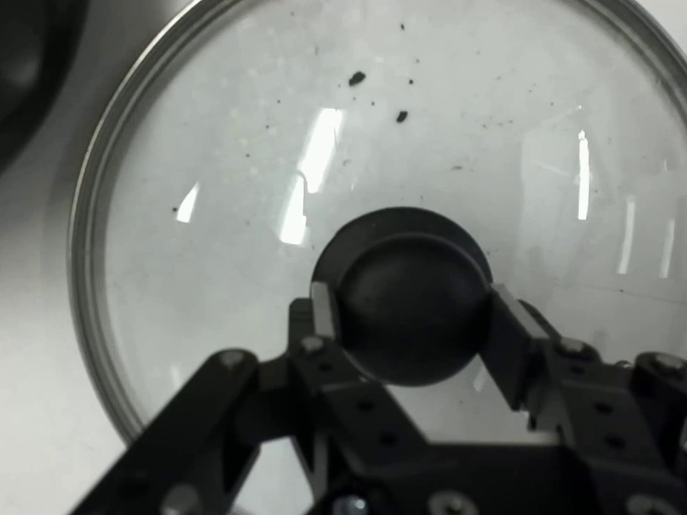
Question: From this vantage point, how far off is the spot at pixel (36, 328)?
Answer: 22.1cm

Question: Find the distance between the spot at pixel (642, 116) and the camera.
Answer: 19.7cm

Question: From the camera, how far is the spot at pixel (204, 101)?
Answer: 20.3cm

